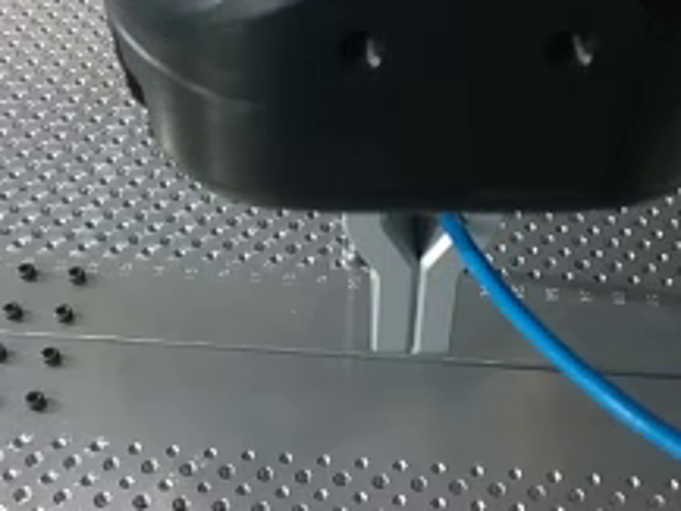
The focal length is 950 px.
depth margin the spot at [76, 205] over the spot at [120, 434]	0.114m
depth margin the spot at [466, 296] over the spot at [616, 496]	0.089m
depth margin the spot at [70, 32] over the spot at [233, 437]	0.239m
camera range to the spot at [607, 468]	0.495m
